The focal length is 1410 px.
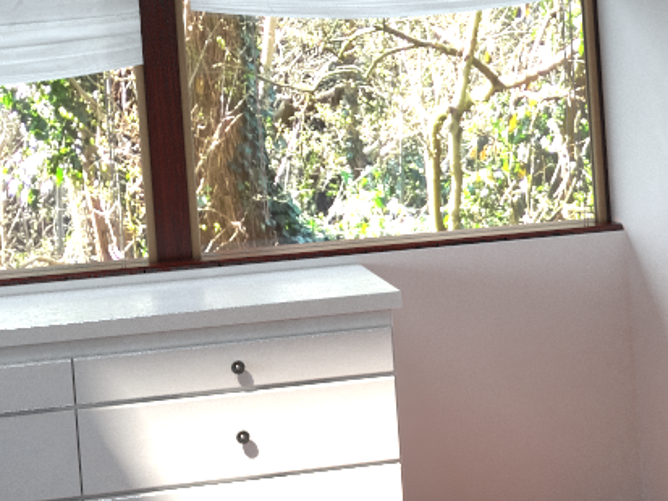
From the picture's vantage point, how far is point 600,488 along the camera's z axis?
4.16 meters

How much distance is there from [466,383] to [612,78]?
980 mm

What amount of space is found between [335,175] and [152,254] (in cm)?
57

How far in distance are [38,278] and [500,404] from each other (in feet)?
4.42

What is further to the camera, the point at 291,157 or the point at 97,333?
the point at 291,157

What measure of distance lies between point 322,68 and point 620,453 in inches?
55.6

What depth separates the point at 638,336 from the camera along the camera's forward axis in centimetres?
409

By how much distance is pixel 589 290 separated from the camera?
409cm

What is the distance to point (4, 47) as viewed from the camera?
3797mm

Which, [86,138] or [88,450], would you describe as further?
[86,138]

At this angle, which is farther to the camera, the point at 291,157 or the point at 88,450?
the point at 291,157

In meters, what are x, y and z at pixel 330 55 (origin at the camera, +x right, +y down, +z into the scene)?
(-0.01, -0.56, 4.03)

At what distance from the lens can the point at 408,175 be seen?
13.5ft

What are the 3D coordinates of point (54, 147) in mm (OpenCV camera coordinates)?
(-779, -289, 3940)

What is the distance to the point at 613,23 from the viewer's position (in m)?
4.01

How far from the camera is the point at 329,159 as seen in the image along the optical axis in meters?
4.06

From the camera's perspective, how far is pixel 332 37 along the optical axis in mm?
4028

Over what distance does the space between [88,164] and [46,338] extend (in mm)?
810

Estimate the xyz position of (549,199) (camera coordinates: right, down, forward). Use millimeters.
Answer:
(638, -153, 4176)

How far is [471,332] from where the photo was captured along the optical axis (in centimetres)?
405

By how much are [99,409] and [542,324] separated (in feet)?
4.53
